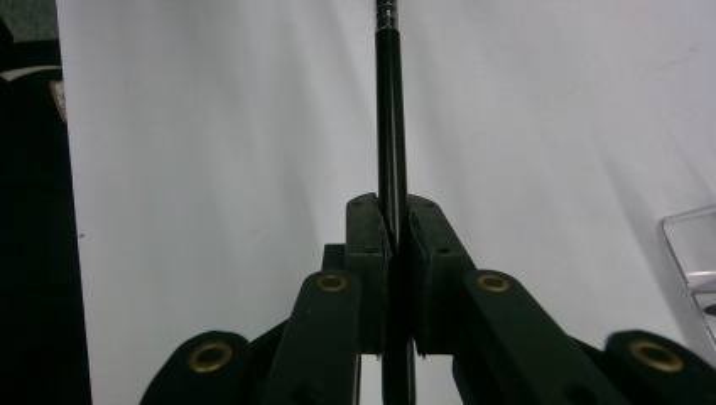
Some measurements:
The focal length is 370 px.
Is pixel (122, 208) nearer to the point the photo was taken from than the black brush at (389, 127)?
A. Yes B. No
B
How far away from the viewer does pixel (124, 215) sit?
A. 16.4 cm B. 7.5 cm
A
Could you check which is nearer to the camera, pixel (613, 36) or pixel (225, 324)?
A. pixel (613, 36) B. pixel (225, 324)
B
